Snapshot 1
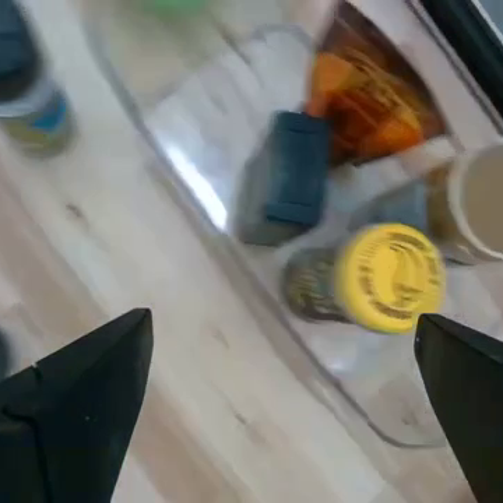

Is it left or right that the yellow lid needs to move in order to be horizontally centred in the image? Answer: Left.
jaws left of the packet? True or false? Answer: True.
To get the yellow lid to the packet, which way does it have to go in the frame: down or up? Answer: Up.
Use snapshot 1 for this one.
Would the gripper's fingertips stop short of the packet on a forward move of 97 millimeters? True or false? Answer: True.
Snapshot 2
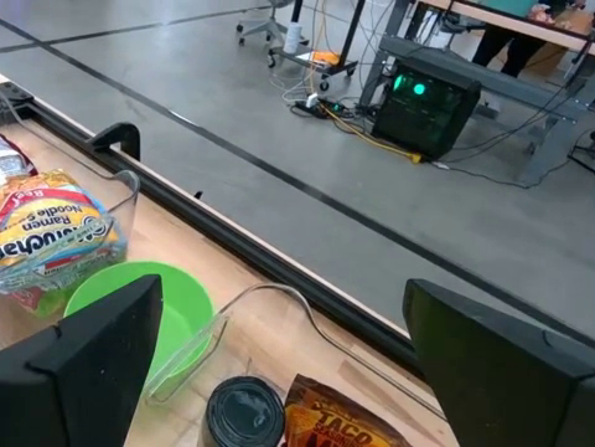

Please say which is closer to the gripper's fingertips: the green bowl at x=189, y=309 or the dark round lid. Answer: The dark round lid.
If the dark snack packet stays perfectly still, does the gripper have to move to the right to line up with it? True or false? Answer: True.
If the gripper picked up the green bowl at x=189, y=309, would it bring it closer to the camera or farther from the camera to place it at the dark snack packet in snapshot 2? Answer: Closer.
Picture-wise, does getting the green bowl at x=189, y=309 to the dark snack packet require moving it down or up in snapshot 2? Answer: Down.
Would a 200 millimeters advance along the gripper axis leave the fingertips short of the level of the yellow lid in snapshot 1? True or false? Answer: False.
